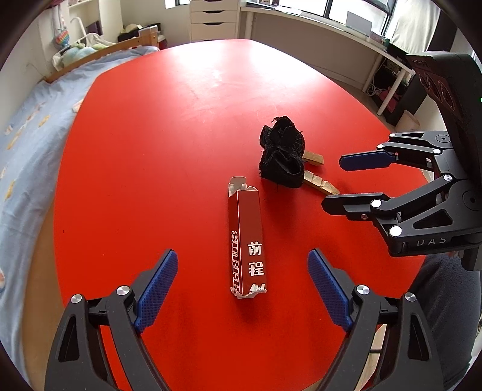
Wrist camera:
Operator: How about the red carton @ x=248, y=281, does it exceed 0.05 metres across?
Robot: no
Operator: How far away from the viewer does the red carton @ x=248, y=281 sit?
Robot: about 0.112 metres
